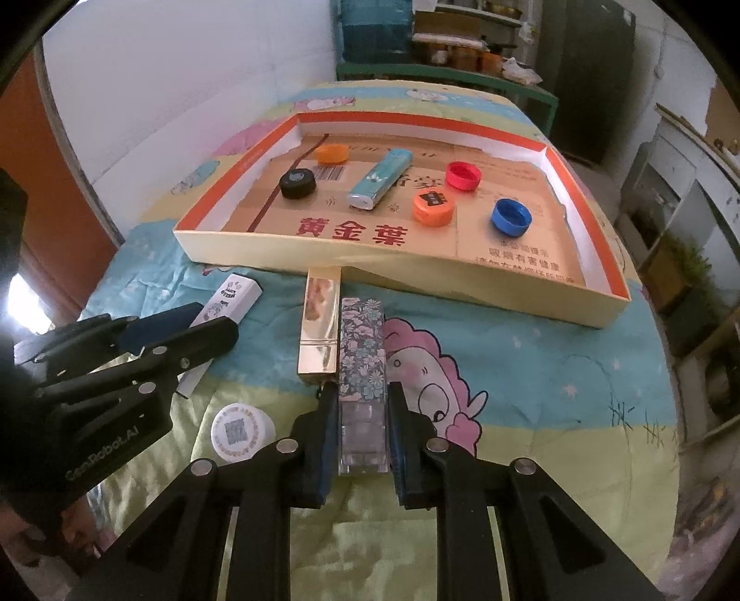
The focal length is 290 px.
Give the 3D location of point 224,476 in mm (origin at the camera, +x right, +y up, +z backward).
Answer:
(-39, -44, -62)

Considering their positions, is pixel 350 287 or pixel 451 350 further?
pixel 350 287

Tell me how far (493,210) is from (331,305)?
5.55 inches

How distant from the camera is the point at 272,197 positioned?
21.4 cm

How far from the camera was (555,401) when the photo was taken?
12.1 centimetres

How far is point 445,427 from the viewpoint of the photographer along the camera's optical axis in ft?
0.392

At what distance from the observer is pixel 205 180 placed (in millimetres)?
255

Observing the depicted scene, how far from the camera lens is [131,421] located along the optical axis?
0.200ft

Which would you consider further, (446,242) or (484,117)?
(484,117)

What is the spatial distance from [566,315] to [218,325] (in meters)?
0.194

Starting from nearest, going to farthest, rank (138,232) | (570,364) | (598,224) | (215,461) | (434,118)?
1. (215,461)
2. (570,364)
3. (598,224)
4. (138,232)
5. (434,118)

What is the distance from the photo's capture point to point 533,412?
0.120m

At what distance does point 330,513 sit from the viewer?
10.0cm

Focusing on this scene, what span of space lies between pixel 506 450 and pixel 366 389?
0.241 feet

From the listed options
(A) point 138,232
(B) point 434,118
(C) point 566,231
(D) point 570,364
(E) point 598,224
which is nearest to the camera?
(D) point 570,364

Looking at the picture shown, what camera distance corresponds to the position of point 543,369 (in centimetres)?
13.1

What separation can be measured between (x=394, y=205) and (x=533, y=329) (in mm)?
130

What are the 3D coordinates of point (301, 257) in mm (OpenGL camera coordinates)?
(-35, 32, -152)

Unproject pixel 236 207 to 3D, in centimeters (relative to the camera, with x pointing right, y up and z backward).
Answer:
(-10.9, 9.2, -21.2)

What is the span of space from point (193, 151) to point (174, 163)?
0.040m

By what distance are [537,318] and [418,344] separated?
0.250 feet

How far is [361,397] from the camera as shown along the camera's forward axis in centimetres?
10.7

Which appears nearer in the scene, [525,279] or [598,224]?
[525,279]
